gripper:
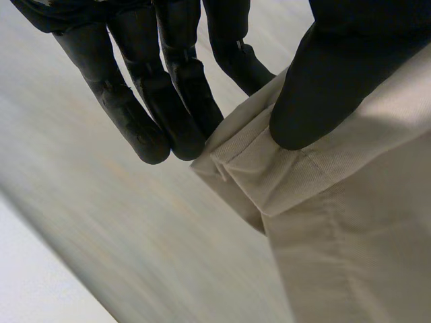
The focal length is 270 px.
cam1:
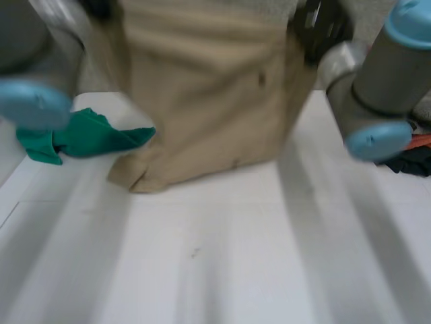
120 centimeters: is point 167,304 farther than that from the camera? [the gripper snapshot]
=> no
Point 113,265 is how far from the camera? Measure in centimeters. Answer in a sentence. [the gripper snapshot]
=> The camera is 53.2 centimeters from point 113,265.
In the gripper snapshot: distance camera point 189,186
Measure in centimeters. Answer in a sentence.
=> Its depth is about 53.5 centimeters.
